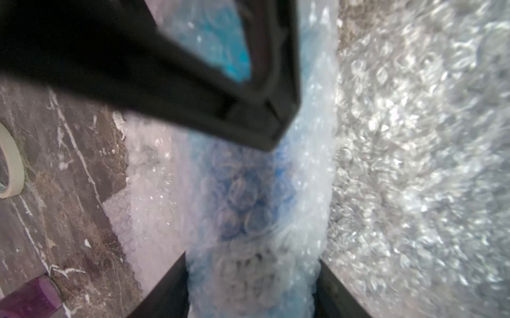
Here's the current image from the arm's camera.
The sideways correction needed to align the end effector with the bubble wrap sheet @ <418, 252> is 9.3 cm to the right.
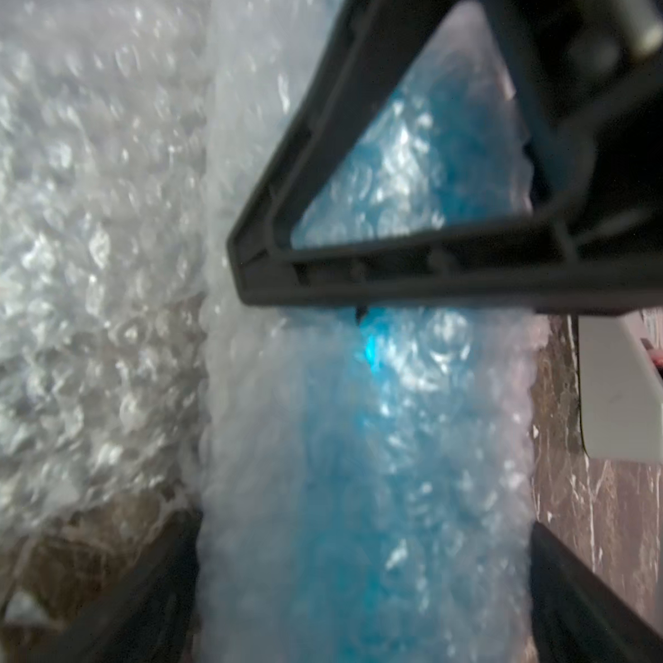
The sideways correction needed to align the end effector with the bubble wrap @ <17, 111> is 7.5 cm to the left.
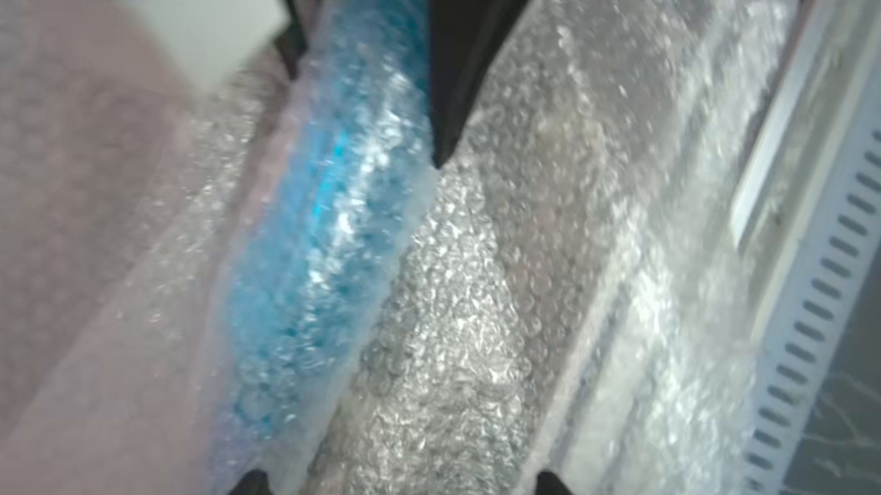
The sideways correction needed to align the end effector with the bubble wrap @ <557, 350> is 7.5 cm to the right.
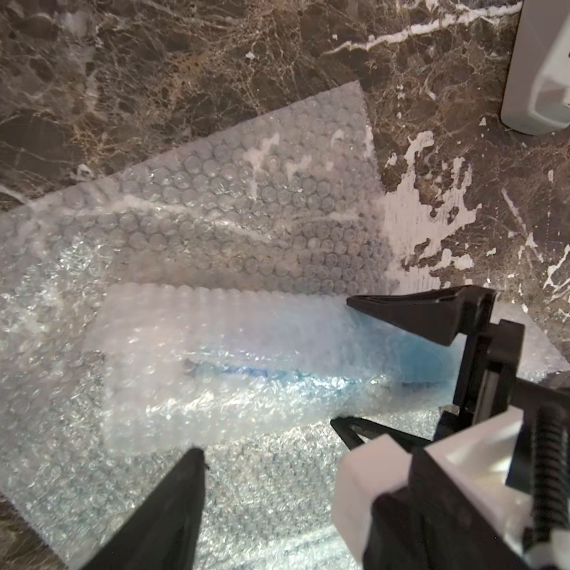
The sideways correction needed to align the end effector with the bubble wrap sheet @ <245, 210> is 4.0 cm to the left.
